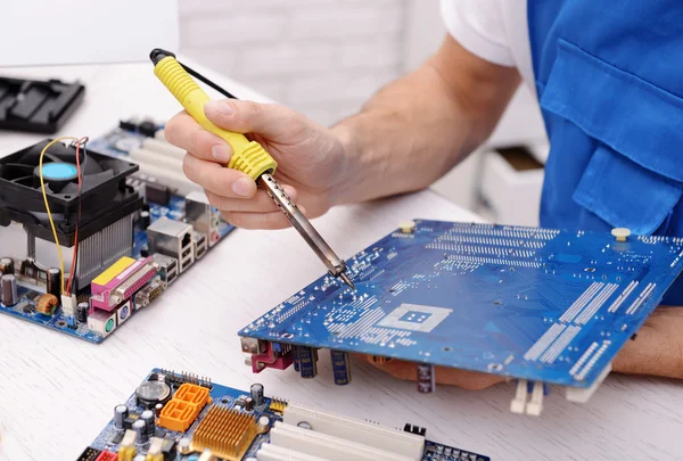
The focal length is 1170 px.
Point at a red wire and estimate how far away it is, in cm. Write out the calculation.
Position in the image: (76, 232)
Edge pixels: (70, 294), (81, 138)
Span in pixels = √((81 - 70)² + (294 - 138)²) = 156 px
Real span ≈ 9.8 cm
Depth = focal length × real span / span in pixels = 1170 × 9.8 / 156 = 73.5 cm
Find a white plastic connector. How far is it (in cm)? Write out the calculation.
Position in the image: (167, 177)
Edge pixels: (128, 158), (199, 190)
Span in pixels = √((199 - 128)² + (190 - 158)²) = 78 px
Real span ≈ 5.7 cm
Depth = focal length × real span / span in pixels = 1170 × 5.7 / 78 = 85.5 cm
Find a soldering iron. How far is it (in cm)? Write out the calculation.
Position in the image: (243, 153)
Edge pixels: (154, 50), (354, 287)
Span in pixels = √((354 - 154)² + (287 - 50)²) = 310 px
Real span ≈ 19.2 cm
Depth = focal length × real span / span in pixels = 1170 × 19.2 / 310 = 72.5 cm
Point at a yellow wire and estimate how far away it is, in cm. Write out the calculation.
Position in the image: (48, 205)
Edge pixels: (49, 142), (63, 294)
Span in pixels = √((63 - 49)² + (294 - 142)²) = 153 px
Real span ≈ 9.5 cm
Depth = focal length × real span / span in pixels = 1170 × 9.5 / 153 = 72.6 cm
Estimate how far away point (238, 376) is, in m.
0.700
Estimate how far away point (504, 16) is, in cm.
90.2
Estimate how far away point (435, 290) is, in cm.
68.2
